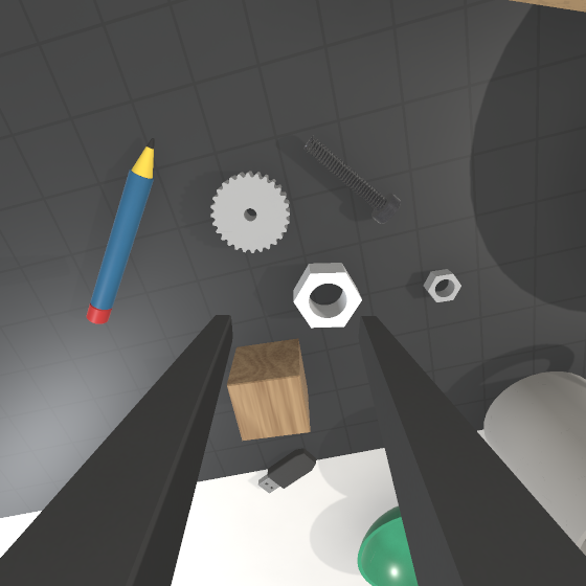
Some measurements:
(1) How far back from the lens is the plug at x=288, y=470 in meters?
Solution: Roughly 0.260 meters from the viewpoint.
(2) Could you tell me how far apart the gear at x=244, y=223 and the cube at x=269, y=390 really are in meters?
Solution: ~0.088 meters
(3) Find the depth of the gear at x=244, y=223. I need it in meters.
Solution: 0.185 meters.
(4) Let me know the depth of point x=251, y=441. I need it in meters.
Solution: Roughly 0.259 meters.
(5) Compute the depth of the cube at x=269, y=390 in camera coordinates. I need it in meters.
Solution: Close to 0.194 meters.
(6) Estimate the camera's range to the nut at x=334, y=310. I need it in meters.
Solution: 0.209 meters, roughly.
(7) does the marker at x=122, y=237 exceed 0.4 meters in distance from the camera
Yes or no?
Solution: No.
